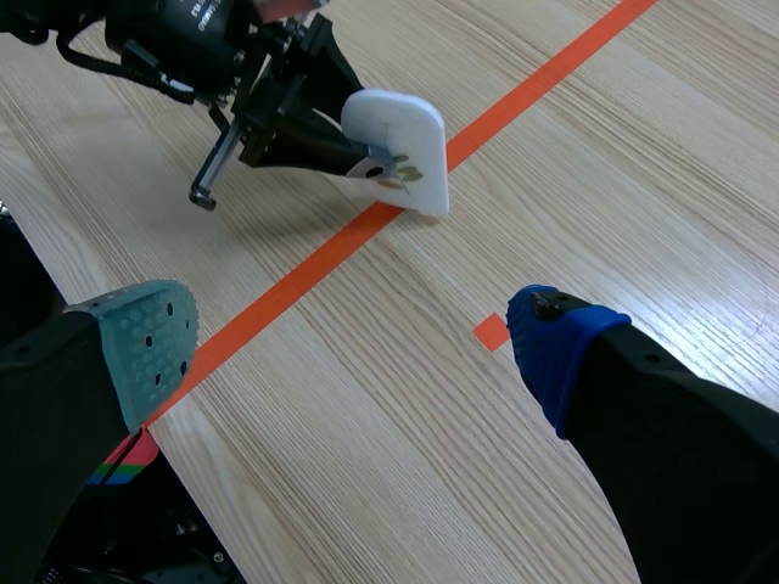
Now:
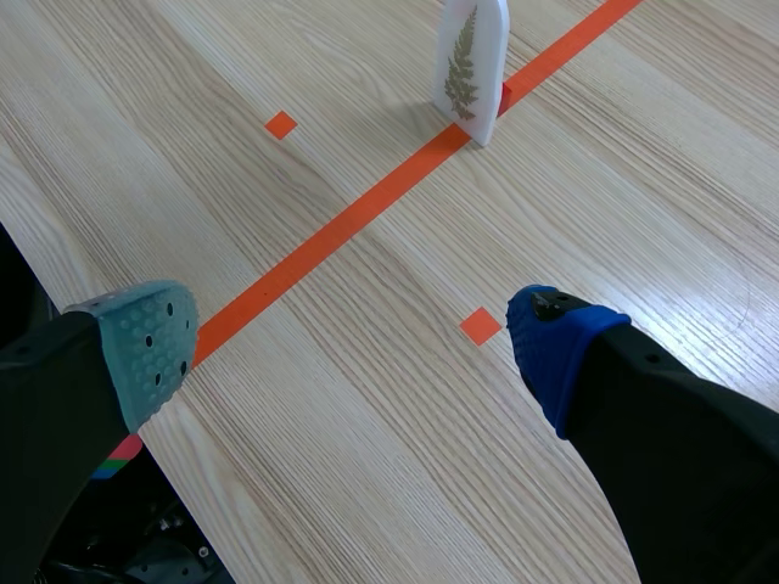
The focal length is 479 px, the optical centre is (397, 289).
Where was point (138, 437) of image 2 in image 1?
[153, 442]
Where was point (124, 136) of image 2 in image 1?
[141, 147]
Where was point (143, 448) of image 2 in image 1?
[159, 453]
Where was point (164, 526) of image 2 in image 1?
[180, 531]
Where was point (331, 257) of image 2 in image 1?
[344, 264]
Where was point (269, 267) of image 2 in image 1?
[283, 274]
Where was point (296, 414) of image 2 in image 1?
[310, 420]
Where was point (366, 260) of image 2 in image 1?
[379, 267]
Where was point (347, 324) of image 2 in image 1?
[360, 330]
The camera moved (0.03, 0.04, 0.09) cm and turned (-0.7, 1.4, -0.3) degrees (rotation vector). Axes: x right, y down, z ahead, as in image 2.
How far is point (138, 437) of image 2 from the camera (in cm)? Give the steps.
Same point in image 1: (153, 442)
Lens distortion: small
With the camera's turn undone = (153, 442) rotated by (0.7, -1.4, 0.3) degrees = (138, 436)
Shift in y = 436 - 437 = -1 px, too small to triangulate
Estimated depth ~ 30.4 cm
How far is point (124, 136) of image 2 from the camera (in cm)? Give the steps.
Same point in image 1: (141, 147)
Lens distortion: small
With the camera's turn undone = (141, 147) rotated by (0.7, -1.4, 0.3) degrees = (126, 137)
Shift in x = 126 - 124 = 2 px, too small to triangulate
Estimated depth ~ 37.6 cm
